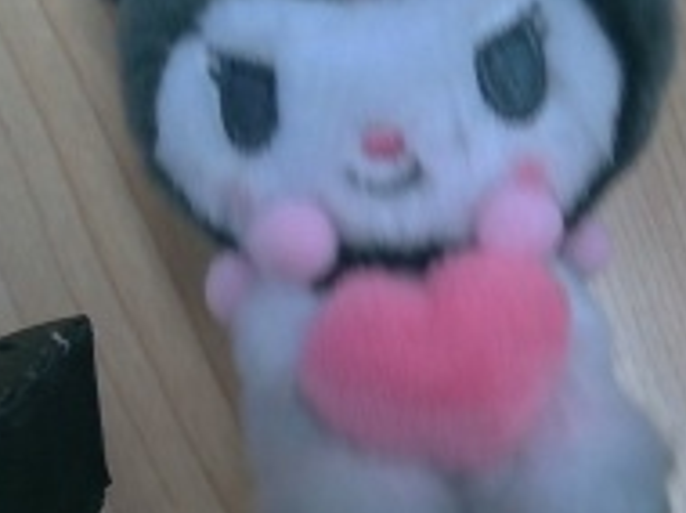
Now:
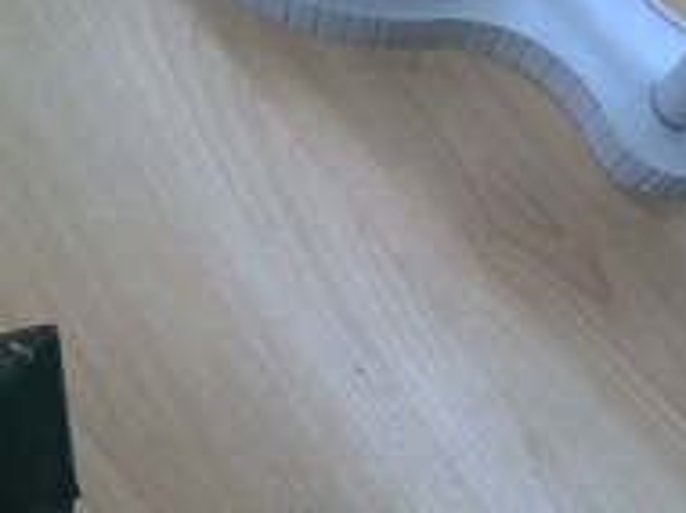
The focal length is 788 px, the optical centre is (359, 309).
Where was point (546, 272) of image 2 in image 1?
out of view
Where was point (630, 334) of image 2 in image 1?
out of view
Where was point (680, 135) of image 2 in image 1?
out of view
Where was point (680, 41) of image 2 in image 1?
out of view
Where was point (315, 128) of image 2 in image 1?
out of view
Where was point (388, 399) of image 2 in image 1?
out of view
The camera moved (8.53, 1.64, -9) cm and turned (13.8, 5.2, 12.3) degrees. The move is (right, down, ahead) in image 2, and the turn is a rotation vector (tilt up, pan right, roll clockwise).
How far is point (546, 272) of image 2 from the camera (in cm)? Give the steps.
Same point in image 1: out of view, so can't triangulate
Depth by eye ≈ 25.0 cm
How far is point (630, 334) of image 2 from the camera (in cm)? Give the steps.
Same point in image 1: out of view, so can't triangulate
Depth by eye ≈ 24.8 cm
